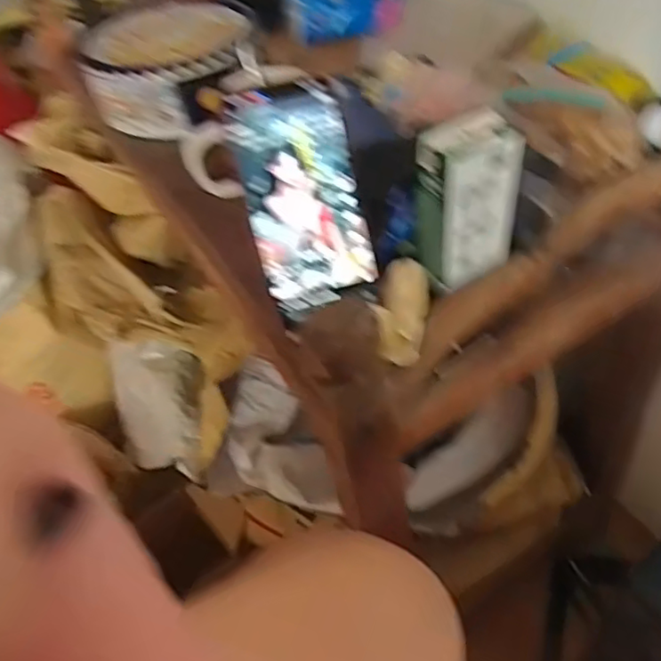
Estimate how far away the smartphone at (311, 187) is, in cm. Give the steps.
Opposite edges: (273, 86), (331, 303)
Real span across the line of sight ≈ 15.0 cm
Span in pixels = √((331 - 273)² + (303 - 86)²) = 225 px
Focal length ≈ 630 px
Depth = focal length · real span / span in pixels = 630 · 15.0 / 225 = 42.0 cm
